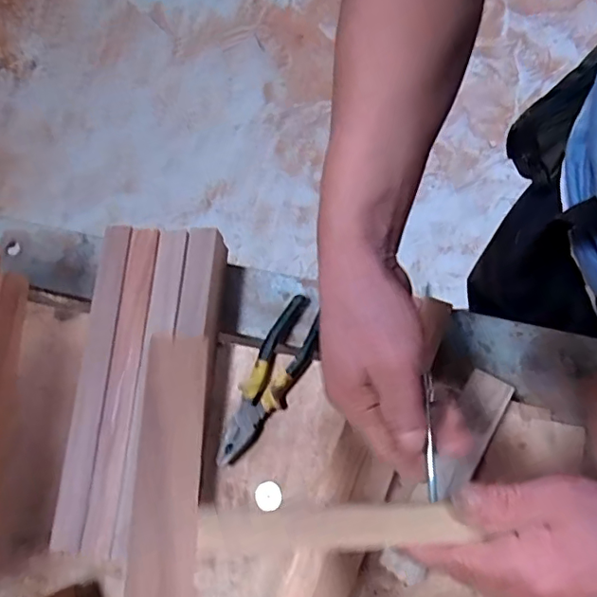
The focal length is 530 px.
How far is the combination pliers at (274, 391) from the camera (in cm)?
57.0
